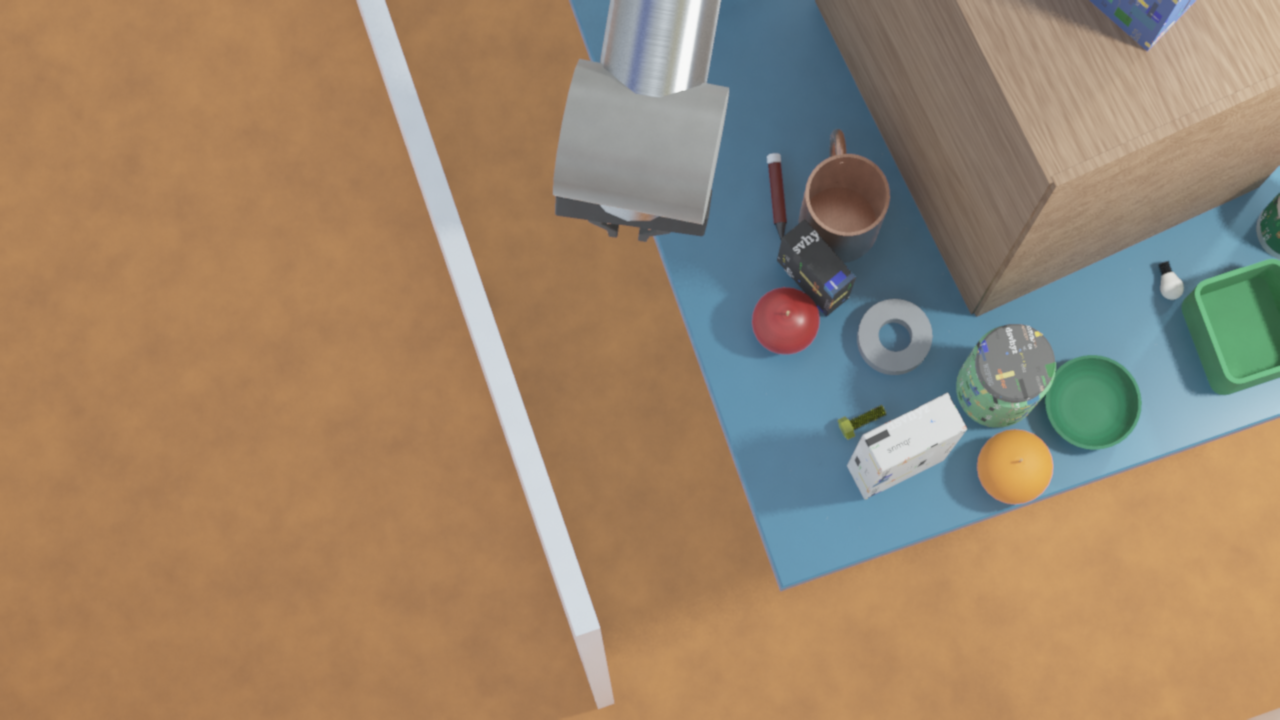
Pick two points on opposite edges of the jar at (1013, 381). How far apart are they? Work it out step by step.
True size ≈ 7.4 cm
Edge pixels: (973, 349), (1038, 401)
Size in pixels = √((1038 − 973)² + (401 − 349)²) = 83 px
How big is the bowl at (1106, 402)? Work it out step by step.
True size ≈ 8.8 cm
Edge pixels: (1046, 402), (1141, 402)
Size in pixels = 1141 − 1046 = 95 px
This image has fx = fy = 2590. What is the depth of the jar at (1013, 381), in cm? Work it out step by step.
Depth = focal length × true size ÷ size in pixels = 2590 × 7.4 ÷ 83 = 230.9 cm
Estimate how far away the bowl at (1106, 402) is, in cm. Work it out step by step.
Depth = focal length × true size ÷ size in pixels = 2590 × 8.8 ÷ 95 = 239.9 cm
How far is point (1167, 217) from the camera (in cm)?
239.7
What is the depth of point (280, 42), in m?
3.196
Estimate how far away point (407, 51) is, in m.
3.194
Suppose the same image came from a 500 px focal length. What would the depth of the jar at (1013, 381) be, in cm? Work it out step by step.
Depth = focal length × true size ÷ size in pixels = 500 × 7.4 ÷ 83 = 44.6 cm
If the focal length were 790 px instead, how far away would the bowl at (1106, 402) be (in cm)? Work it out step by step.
Depth = focal length × true size ÷ size in pixels = 790 × 8.8 ÷ 95 = 73.2 cm
